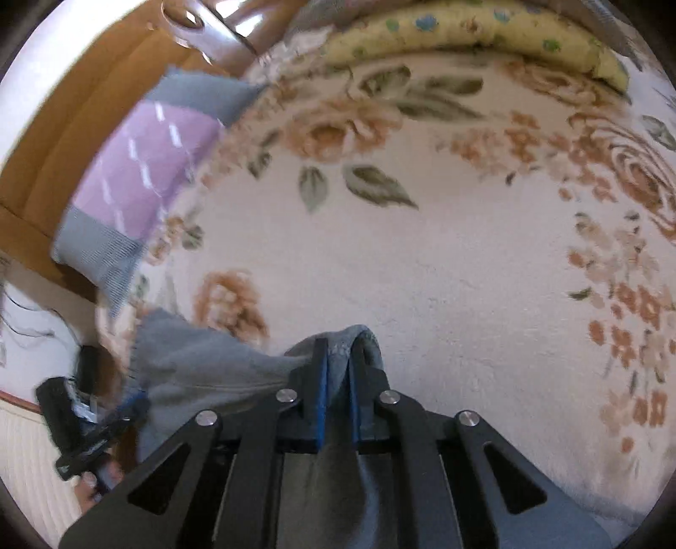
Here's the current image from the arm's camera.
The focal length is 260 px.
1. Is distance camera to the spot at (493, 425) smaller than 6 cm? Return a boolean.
False
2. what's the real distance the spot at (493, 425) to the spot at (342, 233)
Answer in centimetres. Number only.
18.1
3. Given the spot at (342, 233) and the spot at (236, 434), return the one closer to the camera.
spot at (236, 434)
